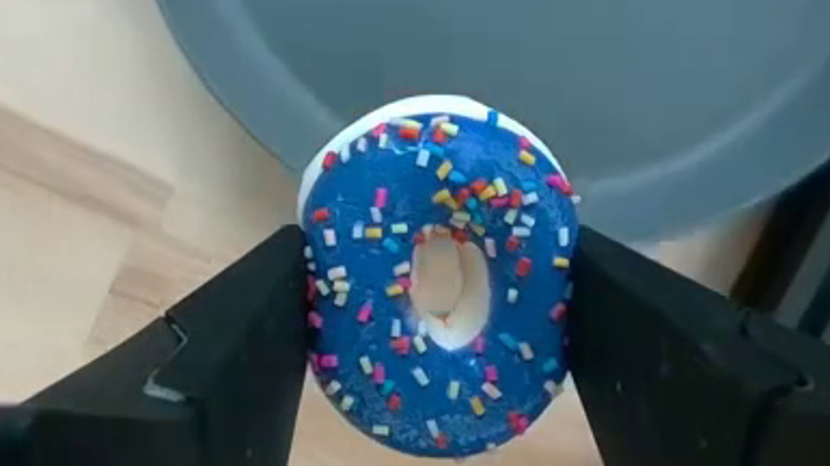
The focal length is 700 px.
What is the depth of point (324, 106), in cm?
18.1
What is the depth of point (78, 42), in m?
0.187
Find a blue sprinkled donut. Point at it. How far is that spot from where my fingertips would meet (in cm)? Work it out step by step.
Where the fingertips would meet: at (446, 263), depth ≈ 10.9 cm
Blue sprinkled donut: at (434, 175), depth ≈ 9.6 cm
Forward = object depth − fingertip depth = 9.6 − 10.9 = -1.3 cm
Right of the fingertips ≈ -0.3 cm
Down from the fingertips ≈ -1.4 cm
Distance = √(forward² + right² + down²) = √((-1.3)² + (-0.3)² + (-1.4)²) = 1.9 cm
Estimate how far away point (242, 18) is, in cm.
17.8
